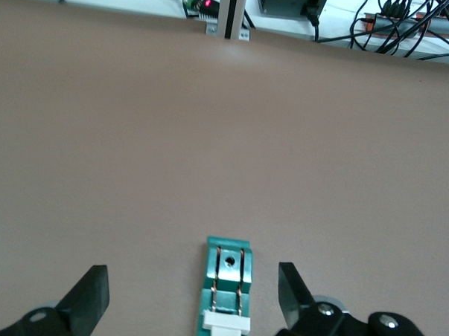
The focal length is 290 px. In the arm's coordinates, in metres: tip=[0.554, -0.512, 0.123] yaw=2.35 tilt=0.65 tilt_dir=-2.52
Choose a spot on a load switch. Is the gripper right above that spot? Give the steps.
Load switch: at (225, 288)
Spot straight below the gripper: (187, 297)
Gap right in the image ≈ 0.032 m
Gap up in the image ≈ 0.004 m
Image right, in the arm's axes = (cos(yaw), sin(yaw)) = (cos(2.35), sin(2.35)) = (-0.703, 0.711)
Image up, in the arm's axes = (-sin(yaw), cos(yaw)) = (-0.711, -0.703)
Move = gap right × image right + gap up × image up = 0.032 × (-0.703, 0.711) + 0.004 × (-0.711, -0.703) = (-0.025, 0.020) m
New position = tip + move = (0.554, -0.512) + (-0.025, 0.020) = (0.529, -0.492) m
Length of the move = √((-0.025)² + 0.020²) = 0.032 m
Lined up (within 0.02 m)? 0.032 ≥ 0.02, so no
